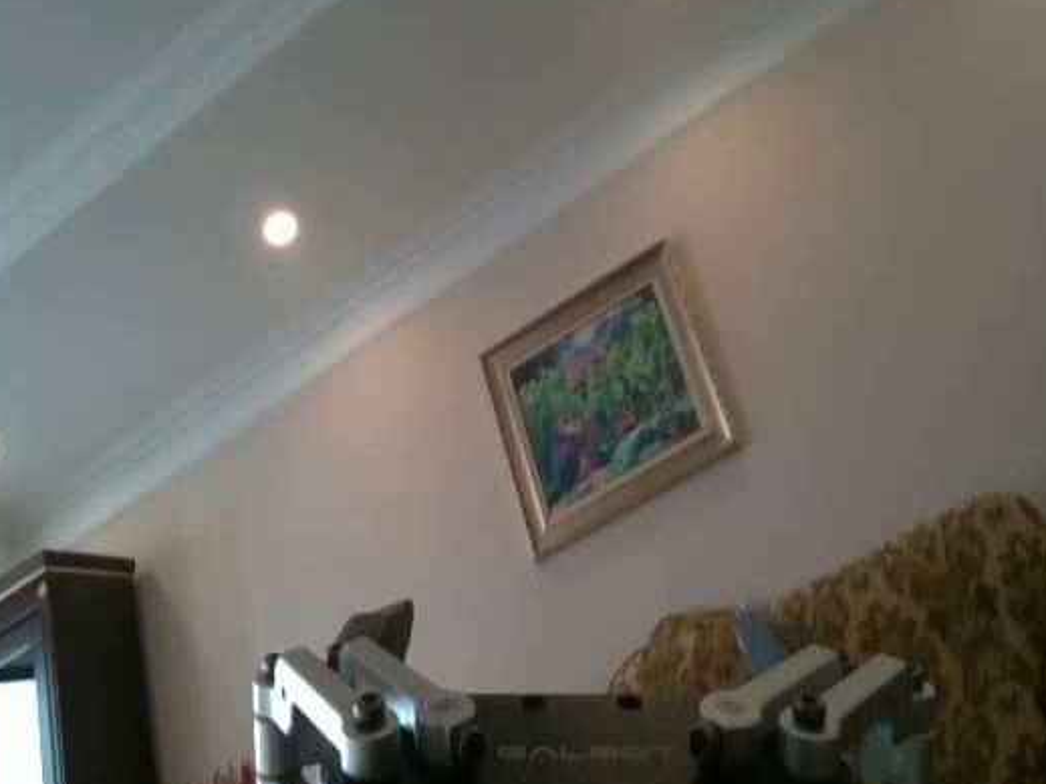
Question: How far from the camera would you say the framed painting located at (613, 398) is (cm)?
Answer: Depth: 244 centimetres.

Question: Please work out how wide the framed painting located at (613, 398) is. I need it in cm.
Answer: Around 78 centimetres across.

